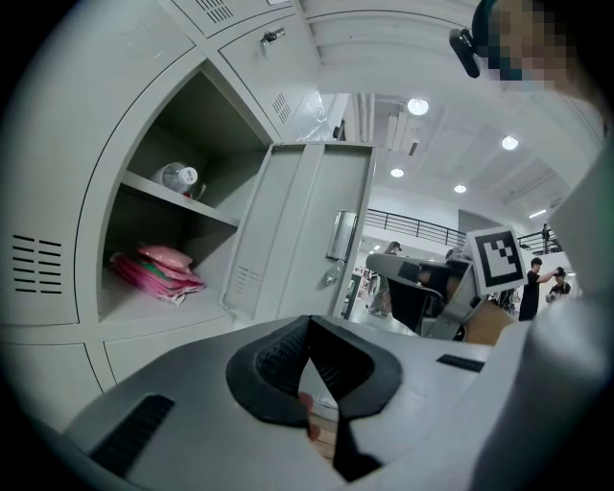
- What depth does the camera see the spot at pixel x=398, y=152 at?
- 150.2 inches
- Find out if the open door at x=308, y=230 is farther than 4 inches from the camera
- yes
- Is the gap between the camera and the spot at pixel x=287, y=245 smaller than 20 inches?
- yes
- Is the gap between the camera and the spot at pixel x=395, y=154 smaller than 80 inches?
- no
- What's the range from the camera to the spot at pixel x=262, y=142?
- 12.3 inches
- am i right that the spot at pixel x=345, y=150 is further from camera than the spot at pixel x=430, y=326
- yes
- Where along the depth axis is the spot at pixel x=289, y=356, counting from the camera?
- 3.0 inches
